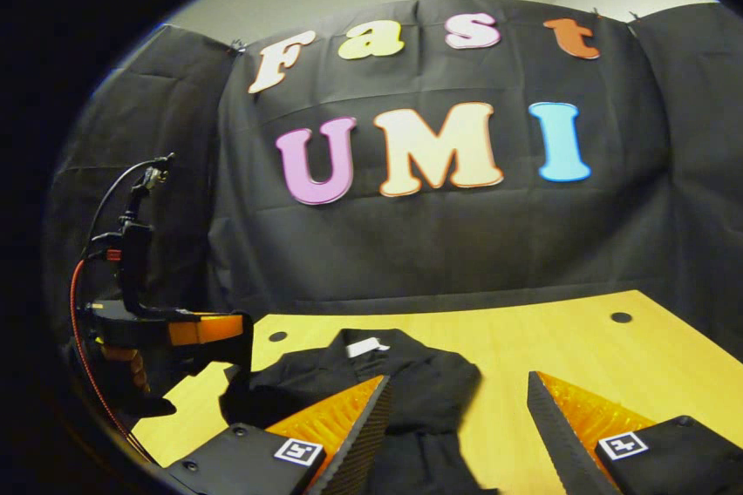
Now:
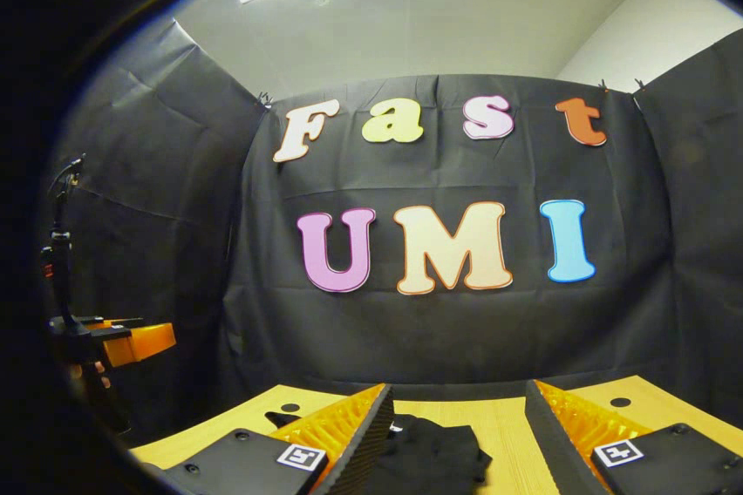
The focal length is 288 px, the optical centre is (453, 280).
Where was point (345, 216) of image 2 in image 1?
[324, 127]
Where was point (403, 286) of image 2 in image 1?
[387, 188]
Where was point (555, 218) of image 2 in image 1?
[546, 118]
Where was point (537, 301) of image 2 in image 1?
[530, 201]
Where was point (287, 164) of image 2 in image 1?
[263, 92]
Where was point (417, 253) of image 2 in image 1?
[400, 153]
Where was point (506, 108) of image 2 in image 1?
[491, 23]
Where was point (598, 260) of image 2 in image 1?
[593, 162]
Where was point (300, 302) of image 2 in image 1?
[284, 222]
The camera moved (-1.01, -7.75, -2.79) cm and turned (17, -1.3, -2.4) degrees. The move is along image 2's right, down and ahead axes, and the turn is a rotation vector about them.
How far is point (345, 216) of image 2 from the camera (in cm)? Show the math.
Match in image 1: (324, 127)
Lens distortion: too large to triangulate
Estimated depth: about 90.3 cm
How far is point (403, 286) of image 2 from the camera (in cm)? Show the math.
Match in image 1: (387, 188)
Lens distortion: too large to triangulate
Estimated depth: about 89.3 cm
